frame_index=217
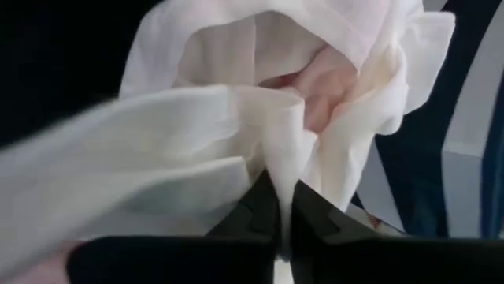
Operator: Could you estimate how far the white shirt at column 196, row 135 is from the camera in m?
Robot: 0.106 meters
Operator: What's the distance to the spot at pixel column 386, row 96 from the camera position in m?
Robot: 0.110 meters
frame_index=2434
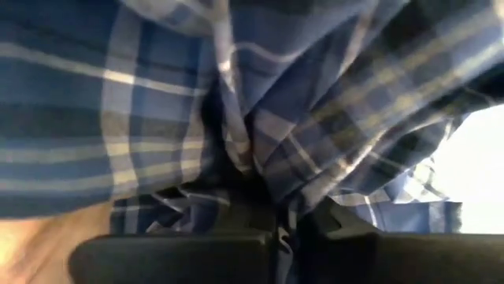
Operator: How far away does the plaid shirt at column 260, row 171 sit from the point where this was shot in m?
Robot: 0.086 meters
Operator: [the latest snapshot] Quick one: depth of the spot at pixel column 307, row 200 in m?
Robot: 0.076 meters
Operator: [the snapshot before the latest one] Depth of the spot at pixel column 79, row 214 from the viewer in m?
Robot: 0.099 meters
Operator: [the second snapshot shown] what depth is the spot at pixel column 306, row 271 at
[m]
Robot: 0.074 meters
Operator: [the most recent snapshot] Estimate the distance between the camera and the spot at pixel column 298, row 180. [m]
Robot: 0.078 meters
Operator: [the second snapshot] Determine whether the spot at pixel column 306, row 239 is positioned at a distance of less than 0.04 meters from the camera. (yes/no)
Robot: no
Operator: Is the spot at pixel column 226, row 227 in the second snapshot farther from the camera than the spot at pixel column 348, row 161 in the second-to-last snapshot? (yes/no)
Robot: no
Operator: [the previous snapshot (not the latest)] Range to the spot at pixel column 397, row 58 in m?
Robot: 0.116 meters
